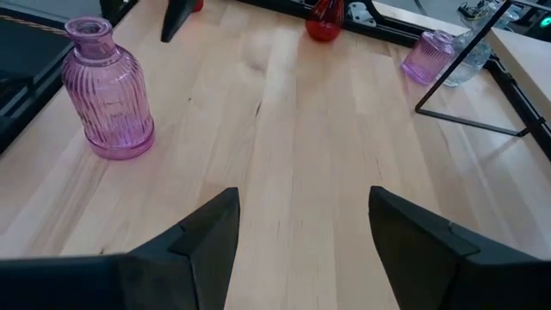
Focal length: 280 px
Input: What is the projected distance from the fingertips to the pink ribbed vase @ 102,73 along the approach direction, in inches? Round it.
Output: Roughly 5 in ahead of the tips.
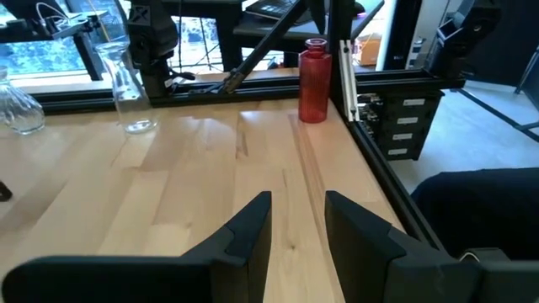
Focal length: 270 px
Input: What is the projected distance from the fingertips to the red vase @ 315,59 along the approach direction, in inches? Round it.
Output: Roughly 14 in ahead of the tips.
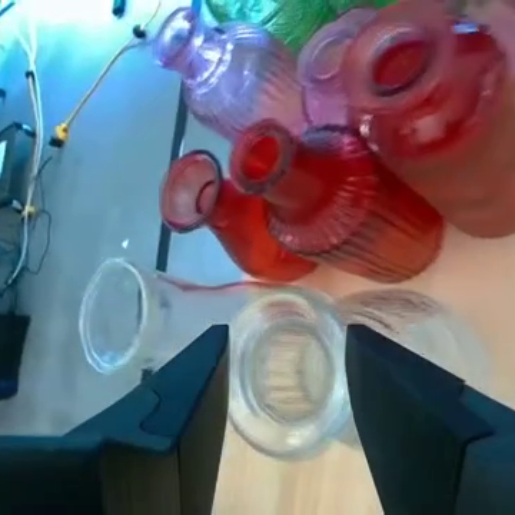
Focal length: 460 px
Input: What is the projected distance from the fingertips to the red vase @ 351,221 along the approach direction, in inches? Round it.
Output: Roughly 3 in ahead of the tips.
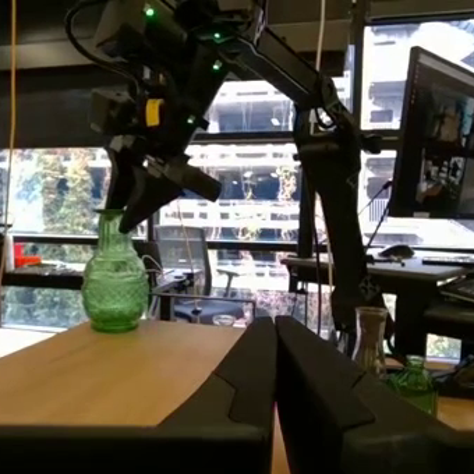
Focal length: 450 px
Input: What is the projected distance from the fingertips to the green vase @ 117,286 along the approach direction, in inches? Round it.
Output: Roughly 14 in ahead of the tips.
